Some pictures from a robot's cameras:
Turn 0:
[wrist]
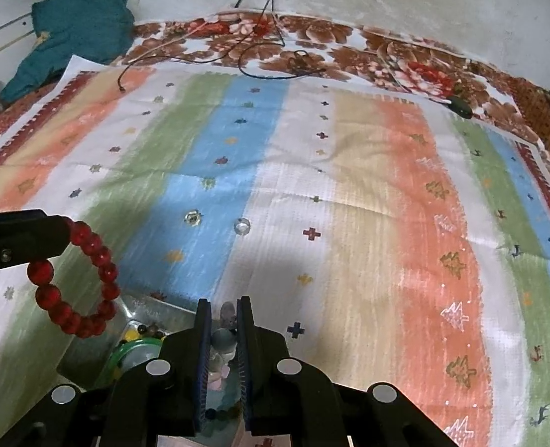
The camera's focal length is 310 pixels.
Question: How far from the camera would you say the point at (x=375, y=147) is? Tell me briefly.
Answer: Roughly 19 inches from the viewpoint.

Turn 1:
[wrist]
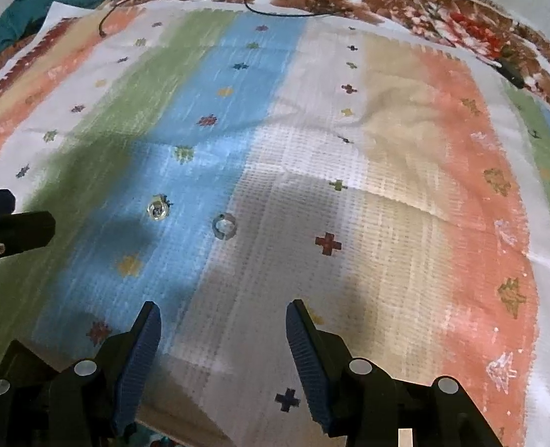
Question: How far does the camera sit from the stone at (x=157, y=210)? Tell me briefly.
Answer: Around 10 inches.

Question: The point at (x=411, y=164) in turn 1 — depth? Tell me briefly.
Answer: Its depth is about 11 inches.

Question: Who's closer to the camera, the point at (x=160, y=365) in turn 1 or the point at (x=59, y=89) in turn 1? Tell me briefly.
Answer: It's the point at (x=160, y=365) in turn 1.

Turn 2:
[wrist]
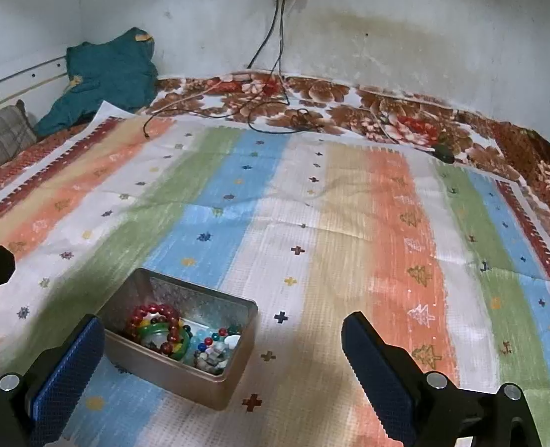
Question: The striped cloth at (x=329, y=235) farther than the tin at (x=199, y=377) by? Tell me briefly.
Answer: Around 10 inches, I think.

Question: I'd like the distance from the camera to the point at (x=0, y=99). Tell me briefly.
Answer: Depth: 28 inches.

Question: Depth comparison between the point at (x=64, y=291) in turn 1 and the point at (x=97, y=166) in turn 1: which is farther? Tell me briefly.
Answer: It would be the point at (x=97, y=166) in turn 1.

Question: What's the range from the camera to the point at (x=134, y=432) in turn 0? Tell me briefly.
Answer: It's 2 inches away.

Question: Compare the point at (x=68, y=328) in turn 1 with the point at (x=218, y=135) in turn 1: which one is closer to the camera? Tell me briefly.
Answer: The point at (x=68, y=328) in turn 1 sits closer.

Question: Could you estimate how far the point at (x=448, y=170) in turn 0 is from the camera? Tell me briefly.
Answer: 18 inches.

